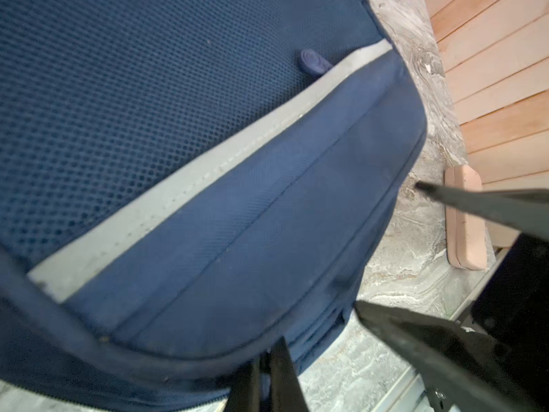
camera-nearest of point 476,235 and point 144,329 = point 144,329
point 144,186–point 138,94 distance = 0.03 m
point 156,175 z-depth = 0.07 m
